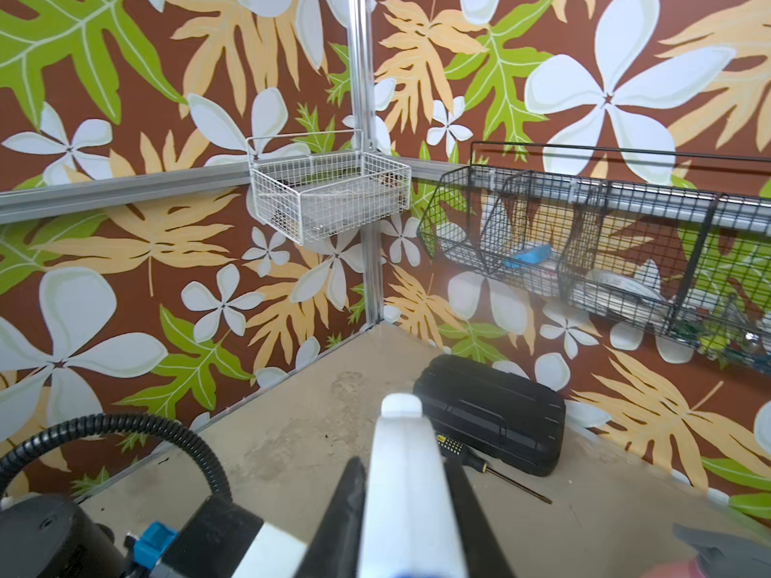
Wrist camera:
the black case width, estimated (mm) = 140
